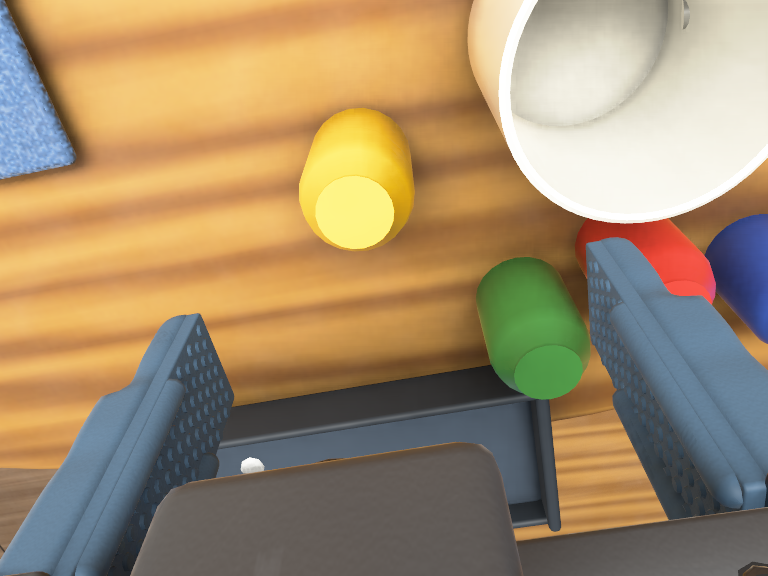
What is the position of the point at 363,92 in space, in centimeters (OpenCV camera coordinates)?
(-0.9, -8.2, 26.0)

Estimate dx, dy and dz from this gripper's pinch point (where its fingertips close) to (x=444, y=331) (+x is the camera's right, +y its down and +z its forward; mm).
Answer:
(28, 13, 162)

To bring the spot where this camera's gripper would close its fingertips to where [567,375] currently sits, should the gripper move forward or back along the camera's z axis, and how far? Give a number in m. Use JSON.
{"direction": "forward", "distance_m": 0.098}

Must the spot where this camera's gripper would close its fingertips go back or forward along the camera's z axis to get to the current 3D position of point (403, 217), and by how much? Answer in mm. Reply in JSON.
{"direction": "forward", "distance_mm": 71}

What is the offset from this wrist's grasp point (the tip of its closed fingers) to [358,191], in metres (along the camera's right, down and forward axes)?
(-0.012, -0.043, 0.058)

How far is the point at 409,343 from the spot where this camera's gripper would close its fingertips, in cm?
16.7

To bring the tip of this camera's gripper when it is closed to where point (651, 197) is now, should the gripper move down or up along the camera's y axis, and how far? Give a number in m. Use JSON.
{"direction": "up", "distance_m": 0.037}

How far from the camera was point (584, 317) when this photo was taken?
1.035 ft

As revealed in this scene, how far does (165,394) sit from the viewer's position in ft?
0.420

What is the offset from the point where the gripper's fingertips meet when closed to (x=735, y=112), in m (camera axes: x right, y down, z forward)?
(0.105, -0.063, 0.034)

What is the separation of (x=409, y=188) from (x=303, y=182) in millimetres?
39

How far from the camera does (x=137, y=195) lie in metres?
0.283

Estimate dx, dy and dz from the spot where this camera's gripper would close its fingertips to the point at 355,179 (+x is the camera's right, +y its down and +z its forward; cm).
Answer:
(-1.3, -4.7, 5.6)

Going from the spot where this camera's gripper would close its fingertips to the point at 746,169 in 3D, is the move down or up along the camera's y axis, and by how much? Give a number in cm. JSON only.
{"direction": "up", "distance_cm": 4.3}

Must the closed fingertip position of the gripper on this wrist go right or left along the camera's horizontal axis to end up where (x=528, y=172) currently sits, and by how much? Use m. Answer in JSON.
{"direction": "right", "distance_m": 0.038}

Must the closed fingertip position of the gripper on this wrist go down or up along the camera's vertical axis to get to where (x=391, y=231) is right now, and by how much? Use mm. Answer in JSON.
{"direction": "up", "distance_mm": 30}

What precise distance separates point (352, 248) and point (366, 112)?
0.216ft

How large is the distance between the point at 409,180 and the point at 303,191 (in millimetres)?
39

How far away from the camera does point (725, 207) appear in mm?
285

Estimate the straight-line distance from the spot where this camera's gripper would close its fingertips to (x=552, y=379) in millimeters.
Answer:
123
